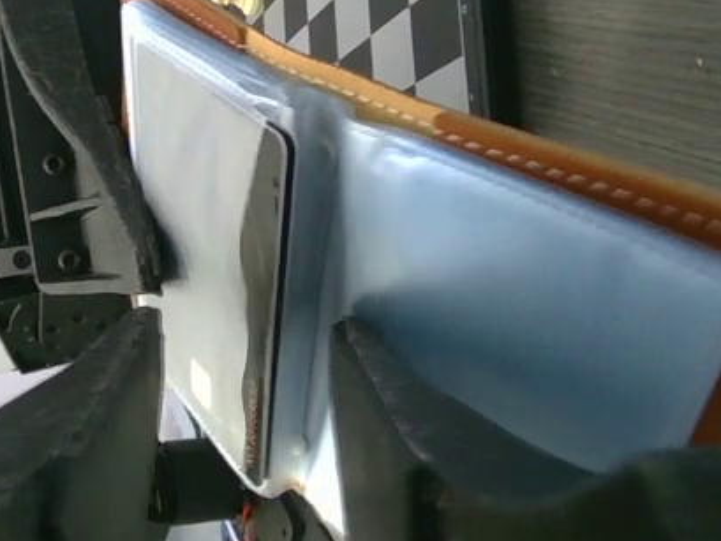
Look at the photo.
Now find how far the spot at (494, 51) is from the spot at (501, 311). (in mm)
~211 mm

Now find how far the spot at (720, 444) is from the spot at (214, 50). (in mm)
~102 mm

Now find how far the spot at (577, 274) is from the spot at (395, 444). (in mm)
~33 mm

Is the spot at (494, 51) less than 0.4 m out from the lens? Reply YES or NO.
YES

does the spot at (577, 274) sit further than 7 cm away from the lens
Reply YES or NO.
YES

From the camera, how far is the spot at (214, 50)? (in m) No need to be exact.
Its depth is about 0.14 m.

